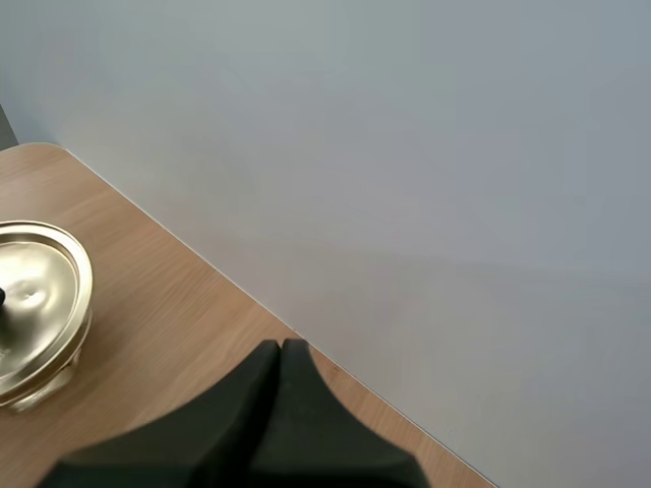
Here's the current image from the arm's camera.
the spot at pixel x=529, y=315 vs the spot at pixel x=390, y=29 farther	spot at pixel x=529, y=315
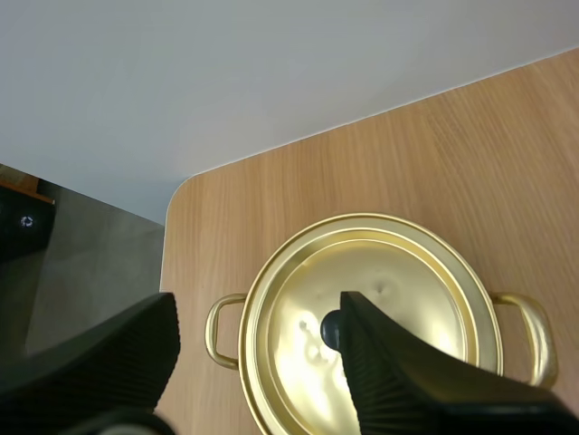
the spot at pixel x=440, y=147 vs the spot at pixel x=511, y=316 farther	spot at pixel x=440, y=147
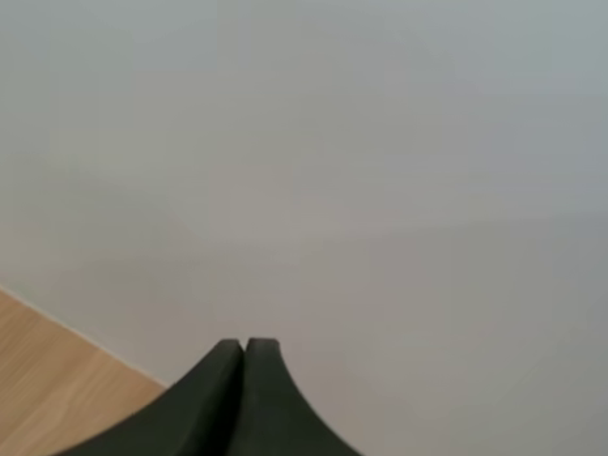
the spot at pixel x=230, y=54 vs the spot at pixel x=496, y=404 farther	spot at pixel x=496, y=404
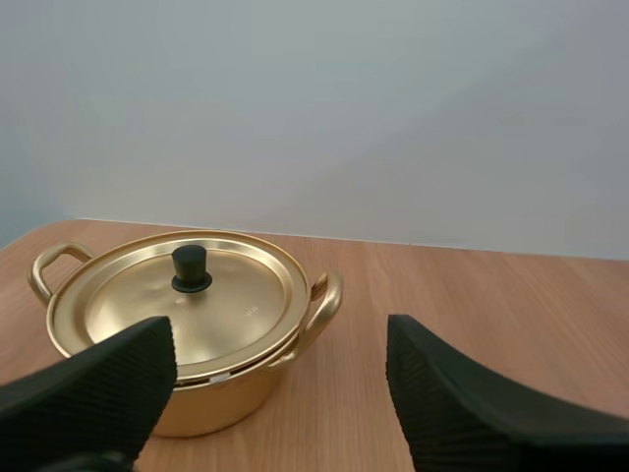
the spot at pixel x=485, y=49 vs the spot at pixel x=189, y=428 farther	spot at pixel x=485, y=49
